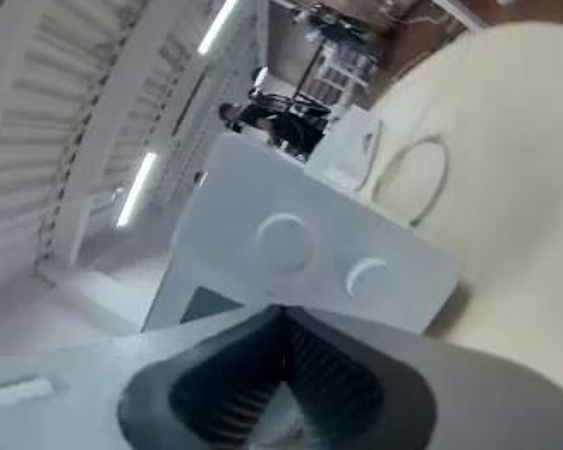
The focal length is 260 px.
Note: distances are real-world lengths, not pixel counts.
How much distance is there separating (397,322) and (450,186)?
18.0 centimetres

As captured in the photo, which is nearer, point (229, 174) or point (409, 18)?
point (229, 174)

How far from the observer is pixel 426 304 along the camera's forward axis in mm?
207

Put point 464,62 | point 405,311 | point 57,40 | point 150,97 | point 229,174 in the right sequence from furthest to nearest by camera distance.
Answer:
point 150,97
point 57,40
point 464,62
point 405,311
point 229,174

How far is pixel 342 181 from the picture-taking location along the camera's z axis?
1.772ft

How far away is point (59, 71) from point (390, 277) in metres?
2.763

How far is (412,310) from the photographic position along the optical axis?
20.8 cm

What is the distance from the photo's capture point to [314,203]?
0.178m

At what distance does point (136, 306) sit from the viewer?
308.2cm

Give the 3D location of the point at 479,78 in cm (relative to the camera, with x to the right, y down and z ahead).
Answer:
(28.0, -19.5, 27.1)

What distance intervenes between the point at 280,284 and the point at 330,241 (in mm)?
50

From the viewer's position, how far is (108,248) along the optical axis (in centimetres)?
377.6

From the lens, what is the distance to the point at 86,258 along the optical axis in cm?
331.9

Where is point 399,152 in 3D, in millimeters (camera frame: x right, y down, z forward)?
(216, -129, 436)

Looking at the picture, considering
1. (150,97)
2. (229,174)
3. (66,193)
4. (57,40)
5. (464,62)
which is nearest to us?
(229,174)

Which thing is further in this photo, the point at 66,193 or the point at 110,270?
the point at 110,270

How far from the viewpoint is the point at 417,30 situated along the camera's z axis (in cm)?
222.3

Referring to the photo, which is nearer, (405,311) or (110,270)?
(405,311)

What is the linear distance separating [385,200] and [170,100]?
4.606 m

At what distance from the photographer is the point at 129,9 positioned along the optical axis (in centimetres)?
184.2

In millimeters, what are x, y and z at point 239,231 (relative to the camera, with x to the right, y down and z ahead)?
(-29, 4, 180)

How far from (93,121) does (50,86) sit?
0.775 meters

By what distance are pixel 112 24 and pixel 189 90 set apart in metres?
2.199
